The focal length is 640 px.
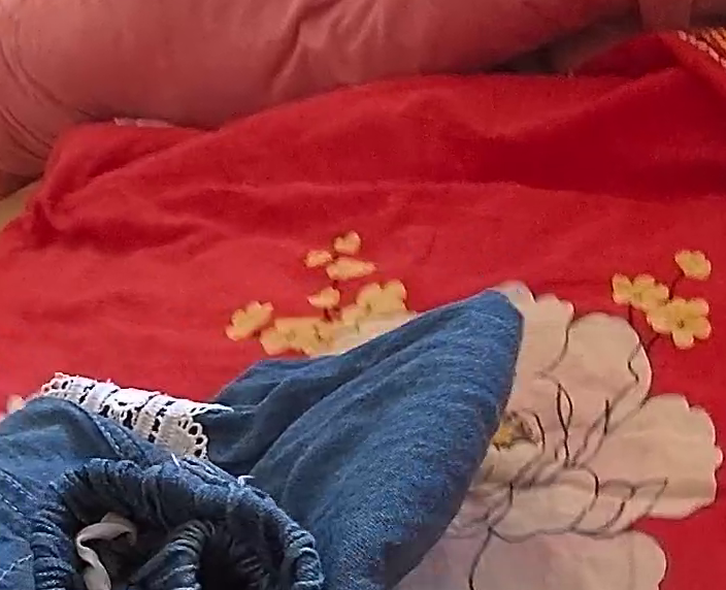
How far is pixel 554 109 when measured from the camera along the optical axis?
33.5 cm

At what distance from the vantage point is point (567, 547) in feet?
0.53

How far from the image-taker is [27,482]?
0.503ft

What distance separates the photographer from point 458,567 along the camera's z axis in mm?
165

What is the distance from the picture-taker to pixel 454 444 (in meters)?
0.14

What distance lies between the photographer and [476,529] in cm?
17.4

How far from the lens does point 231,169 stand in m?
0.41

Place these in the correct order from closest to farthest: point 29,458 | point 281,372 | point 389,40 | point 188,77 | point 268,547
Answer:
point 268,547 < point 29,458 < point 281,372 < point 389,40 < point 188,77

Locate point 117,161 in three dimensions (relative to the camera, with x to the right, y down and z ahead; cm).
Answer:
(-18.6, -11.2, 46.6)

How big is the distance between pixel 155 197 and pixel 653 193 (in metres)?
0.31

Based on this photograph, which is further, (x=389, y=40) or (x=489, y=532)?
(x=389, y=40)

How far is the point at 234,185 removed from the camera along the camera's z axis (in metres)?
0.40

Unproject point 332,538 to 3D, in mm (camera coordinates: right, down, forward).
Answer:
(-5, 49, 121)

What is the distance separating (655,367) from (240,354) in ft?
0.57

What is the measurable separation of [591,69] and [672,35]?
0.220 ft

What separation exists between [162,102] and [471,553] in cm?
42.9

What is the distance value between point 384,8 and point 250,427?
1.006ft

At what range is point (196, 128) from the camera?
1.557 feet

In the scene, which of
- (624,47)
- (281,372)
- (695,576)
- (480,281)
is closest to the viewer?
(695,576)

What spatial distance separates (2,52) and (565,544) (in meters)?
0.66

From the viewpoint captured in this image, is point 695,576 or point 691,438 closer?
point 695,576

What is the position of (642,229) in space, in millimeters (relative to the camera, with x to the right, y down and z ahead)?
(132, -36, 278)

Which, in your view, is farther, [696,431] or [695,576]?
[696,431]
